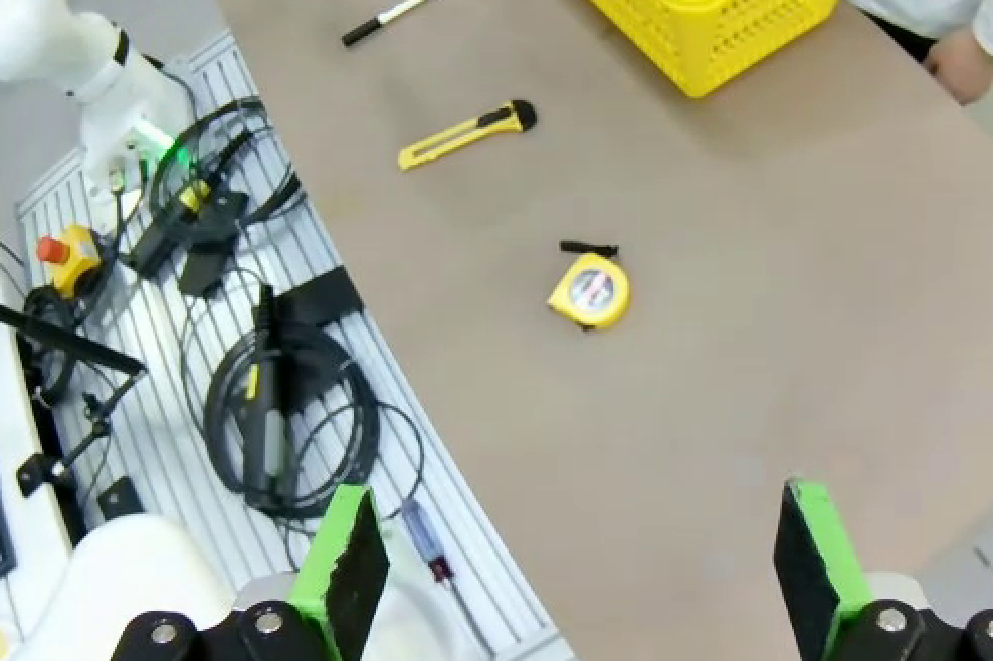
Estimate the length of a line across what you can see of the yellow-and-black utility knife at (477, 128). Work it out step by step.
Physical span ≈ 14.3 cm
Opposite edges: (399, 155), (535, 110)
Apparent span = √((535 − 399)² + (155 − 110)²) = 143 px
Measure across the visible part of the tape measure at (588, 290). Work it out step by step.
Physical span ≈ 7.3 cm
Opposite edges: (584, 328), (594, 246)
Apparent span = √((594 − 584)² + (328 − 246)²) = 83 px
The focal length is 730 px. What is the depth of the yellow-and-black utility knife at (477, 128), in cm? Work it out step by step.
Depth = focal length × physical span ÷ apparent span = 730 × 14.3 ÷ 143 = 73.0 cm
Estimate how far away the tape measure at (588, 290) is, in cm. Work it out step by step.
Depth = focal length × physical span ÷ apparent span = 730 × 7.3 ÷ 83 = 64.2 cm
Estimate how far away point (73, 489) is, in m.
0.780
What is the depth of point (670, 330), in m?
0.618
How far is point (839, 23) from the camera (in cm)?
70.6
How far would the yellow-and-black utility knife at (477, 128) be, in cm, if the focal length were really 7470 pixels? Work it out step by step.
Depth = focal length × physical span ÷ apparent span = 7470 × 14.3 ÷ 143 = 747.0 cm
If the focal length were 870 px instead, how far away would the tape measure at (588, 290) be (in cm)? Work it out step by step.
Depth = focal length × physical span ÷ apparent span = 870 × 7.3 ÷ 83 = 76.5 cm
